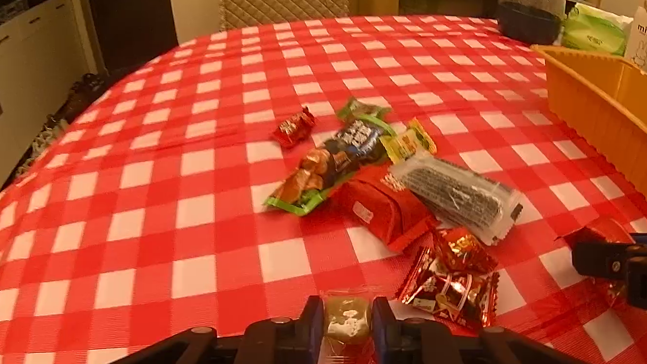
the red pouch near (386, 208) actual length ... 5.3 cm
width (the red pouch near (386, 208)) ... 3.4 cm
